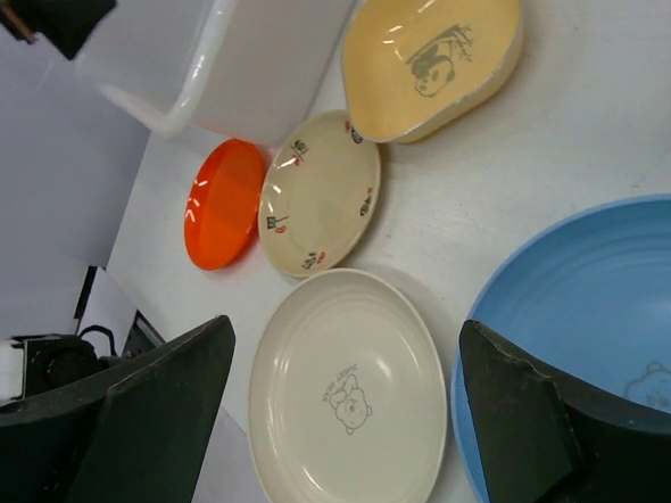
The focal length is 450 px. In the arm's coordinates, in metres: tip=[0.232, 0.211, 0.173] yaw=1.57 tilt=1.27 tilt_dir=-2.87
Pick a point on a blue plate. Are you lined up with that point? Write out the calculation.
Blue plate: at (615, 296)
Where the gripper would land, going straight down: (525, 363)
Offset right in the image ≈ 0.053 m
Offset up in the image ≈ 0.032 m
Image right, in the arm's axes = (cos(yaw), sin(yaw)) = (cos(1.57), sin(1.57)) = (0.001, 1.000)
Image up, in the arm's axes = (-sin(yaw), cos(yaw)) = (-1.000, 0.001)
Move = offset right × image right + offset up × image up = 0.053 × (0.001, 1.000) + 0.032 × (-1.000, 0.001) = (-0.032, 0.053) m
Goal = tip + move = (0.232, 0.211) + (-0.032, 0.053) = (0.200, 0.264) m
Distance to move = √((-0.032)² + 0.053²) = 0.062 m
Lined up (within 0.02 m)? 0.062 ≥ 0.02, so no
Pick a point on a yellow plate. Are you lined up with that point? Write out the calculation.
Yellow plate: at (421, 59)
Where the gripper would land, going straight down: (525, 363)
Offset right in the image ≈ -0.057 m
Offset up in the image ≈ 0.243 m
Image right, in the arm's axes = (cos(yaw), sin(yaw)) = (cos(1.57), sin(1.57)) = (0.001, 1.000)
Image up, in the arm's axes = (-sin(yaw), cos(yaw)) = (-1.000, 0.001)
Move = offset right × image right + offset up × image up = -0.057 × (0.001, 1.000) + 0.243 × (-1.000, 0.001) = (-0.243, -0.057) m
Goal = tip + move = (0.232, 0.211) + (-0.243, -0.057) = (-0.011, 0.154) m
Distance to move = √((-0.243)² + (-0.057)²) = 0.250 m
Lined up (within 0.02 m)? 0.250 ≥ 0.02, so no
